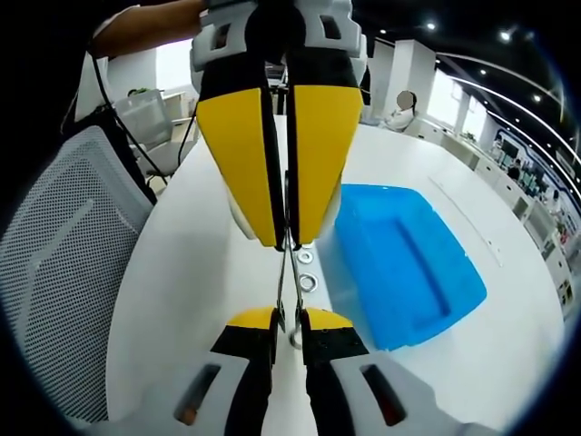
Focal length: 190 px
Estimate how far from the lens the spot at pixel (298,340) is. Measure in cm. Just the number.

12.8

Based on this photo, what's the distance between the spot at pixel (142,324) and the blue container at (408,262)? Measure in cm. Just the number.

28.1

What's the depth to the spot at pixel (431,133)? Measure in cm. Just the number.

232.4

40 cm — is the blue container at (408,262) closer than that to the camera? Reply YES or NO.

YES

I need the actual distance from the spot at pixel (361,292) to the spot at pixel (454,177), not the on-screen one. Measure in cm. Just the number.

58.9

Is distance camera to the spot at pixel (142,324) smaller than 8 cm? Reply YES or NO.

NO

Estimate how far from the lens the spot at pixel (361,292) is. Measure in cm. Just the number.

15.7

